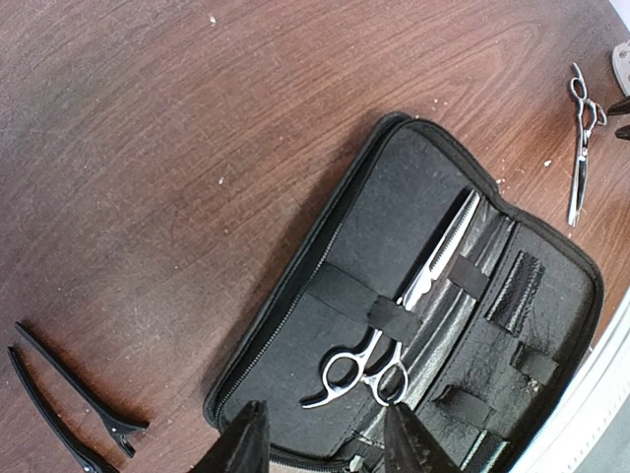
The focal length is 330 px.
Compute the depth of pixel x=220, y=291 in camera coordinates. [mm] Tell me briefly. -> Depth: 180 millimetres.
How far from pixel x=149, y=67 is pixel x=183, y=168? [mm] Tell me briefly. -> approx 75 millimetres
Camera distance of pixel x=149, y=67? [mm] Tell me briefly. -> About 169 millimetres.
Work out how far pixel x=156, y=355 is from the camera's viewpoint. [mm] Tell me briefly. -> Roughly 173 millimetres from the viewpoint.
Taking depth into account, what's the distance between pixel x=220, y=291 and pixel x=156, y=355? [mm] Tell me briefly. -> It comes to 58 millimetres.
